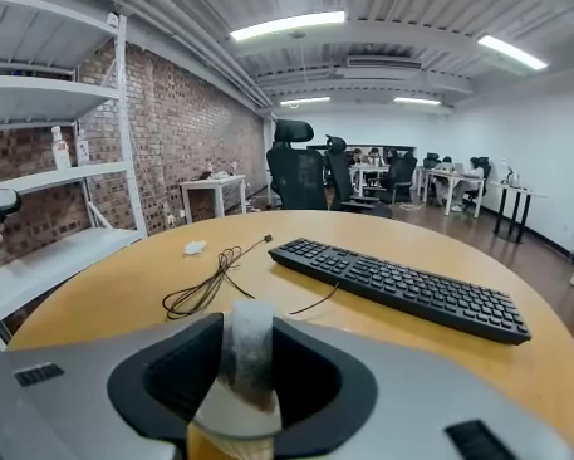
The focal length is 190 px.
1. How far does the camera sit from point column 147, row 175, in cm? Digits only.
153.2
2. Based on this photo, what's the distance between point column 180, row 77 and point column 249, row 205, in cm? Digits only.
258.6
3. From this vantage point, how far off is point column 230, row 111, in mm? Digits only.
3231
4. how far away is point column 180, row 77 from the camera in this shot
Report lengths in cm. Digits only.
174.4
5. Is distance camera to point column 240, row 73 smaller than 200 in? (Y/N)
Y
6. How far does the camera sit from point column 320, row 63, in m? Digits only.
3.059
